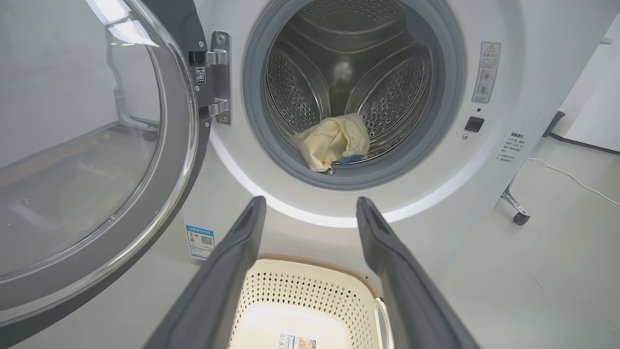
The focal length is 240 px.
Query: Who's closer to the camera, the surface at (54, 276) or the surface at (532, 131)?
Result: The surface at (54, 276).
